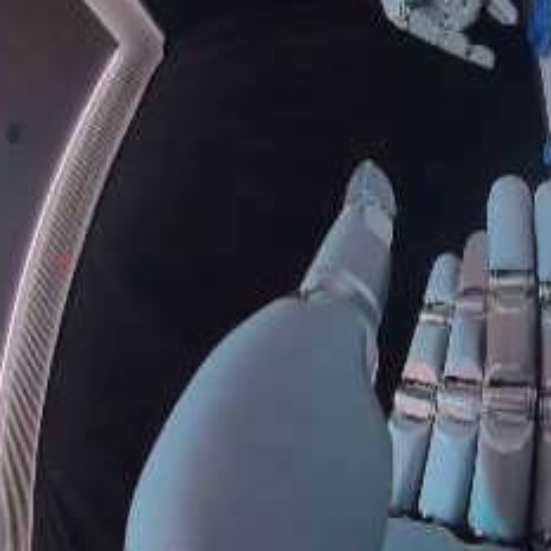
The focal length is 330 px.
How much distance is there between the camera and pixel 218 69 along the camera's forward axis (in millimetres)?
1359

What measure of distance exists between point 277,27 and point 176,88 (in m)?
0.56

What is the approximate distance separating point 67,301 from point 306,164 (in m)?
1.25

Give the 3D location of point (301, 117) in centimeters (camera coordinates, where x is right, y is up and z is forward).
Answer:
(7.0, 40.7, 98.6)

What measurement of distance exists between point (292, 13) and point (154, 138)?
74.8cm

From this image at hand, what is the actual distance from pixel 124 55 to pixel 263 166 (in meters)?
1.28

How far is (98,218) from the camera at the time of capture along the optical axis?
1.48 meters

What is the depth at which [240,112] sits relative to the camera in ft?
3.79

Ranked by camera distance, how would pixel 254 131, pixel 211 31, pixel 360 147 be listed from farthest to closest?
pixel 211 31, pixel 254 131, pixel 360 147

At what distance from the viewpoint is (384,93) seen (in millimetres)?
858

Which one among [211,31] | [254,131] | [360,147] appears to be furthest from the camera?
[211,31]

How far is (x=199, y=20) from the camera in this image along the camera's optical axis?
5.405ft

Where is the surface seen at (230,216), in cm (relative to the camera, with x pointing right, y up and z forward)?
(-14.0, 14.7, 99.1)

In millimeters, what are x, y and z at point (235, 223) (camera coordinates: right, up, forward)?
(-123, 127, 971)

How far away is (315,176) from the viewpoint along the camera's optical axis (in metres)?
0.88

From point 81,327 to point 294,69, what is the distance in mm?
1182

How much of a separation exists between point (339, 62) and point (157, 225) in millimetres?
790

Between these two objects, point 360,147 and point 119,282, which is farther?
point 119,282

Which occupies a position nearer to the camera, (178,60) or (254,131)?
(254,131)

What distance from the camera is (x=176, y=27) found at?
1.73 metres

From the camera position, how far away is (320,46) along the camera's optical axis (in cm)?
107.5

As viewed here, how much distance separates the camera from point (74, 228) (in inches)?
57.03
